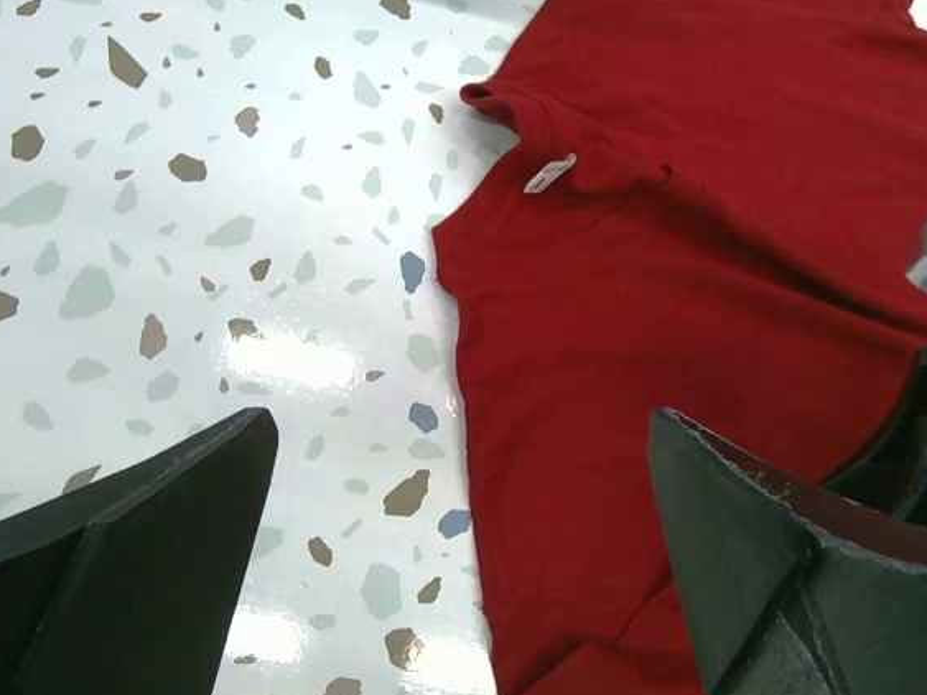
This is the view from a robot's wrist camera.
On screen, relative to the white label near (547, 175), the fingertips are lower.
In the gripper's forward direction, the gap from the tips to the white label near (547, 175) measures 18 cm.
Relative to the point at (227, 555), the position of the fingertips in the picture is higher.
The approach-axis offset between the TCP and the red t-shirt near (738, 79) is 28 cm.
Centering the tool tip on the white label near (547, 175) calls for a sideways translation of 4 cm to the right.
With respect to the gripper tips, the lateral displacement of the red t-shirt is 16 cm to the right.
